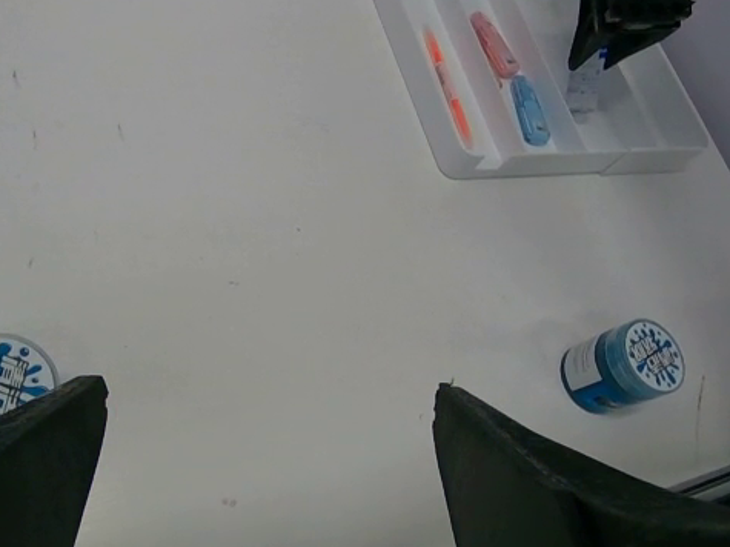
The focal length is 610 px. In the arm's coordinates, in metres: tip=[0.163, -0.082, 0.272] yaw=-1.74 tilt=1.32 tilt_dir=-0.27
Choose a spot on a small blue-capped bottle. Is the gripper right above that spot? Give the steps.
Small blue-capped bottle: pixel (630, 366)
Where the gripper would land: (139, 513)
Error right in the picture ≈ 0.352 m
Error up in the picture ≈ 0.116 m
Picture right, in the arm's axes = (cos(yaw), sin(yaw)) = (cos(-1.74), sin(-1.74)) = (-0.168, -0.986)
Picture up, in the arm's axes = (-sin(yaw), cos(yaw)) = (0.986, -0.168)
Move = error right * picture right + error up * picture up = 0.352 * (-0.168, -0.986) + 0.116 * (0.986, -0.168) = (0.055, -0.367) m
Goal = tip + move = (0.163, -0.082) + (0.055, -0.367) = (0.218, -0.449) m
Distance to move = sqrt(0.055^2 + (-0.367)^2) = 0.371 m
Lined up (within 0.02 m)? 0.371 >= 0.02, so no
